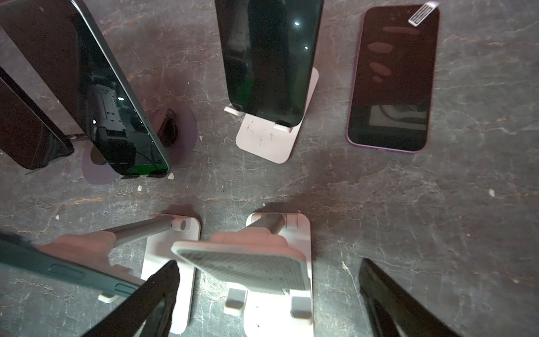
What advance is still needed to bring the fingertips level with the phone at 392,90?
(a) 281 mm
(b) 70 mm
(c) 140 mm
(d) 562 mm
c
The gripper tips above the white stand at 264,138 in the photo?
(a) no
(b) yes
a
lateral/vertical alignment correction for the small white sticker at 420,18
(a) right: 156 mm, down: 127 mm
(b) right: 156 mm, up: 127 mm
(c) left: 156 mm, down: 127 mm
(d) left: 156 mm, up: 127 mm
b
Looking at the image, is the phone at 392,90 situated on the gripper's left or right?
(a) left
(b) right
b
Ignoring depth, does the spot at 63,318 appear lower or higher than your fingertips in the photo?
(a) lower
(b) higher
a
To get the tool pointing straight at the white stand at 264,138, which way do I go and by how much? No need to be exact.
Left: 3 mm, up: 17 mm
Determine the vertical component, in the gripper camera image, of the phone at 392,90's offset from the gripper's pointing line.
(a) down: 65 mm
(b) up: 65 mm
b
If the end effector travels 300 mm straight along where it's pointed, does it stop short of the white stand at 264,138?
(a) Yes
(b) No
b
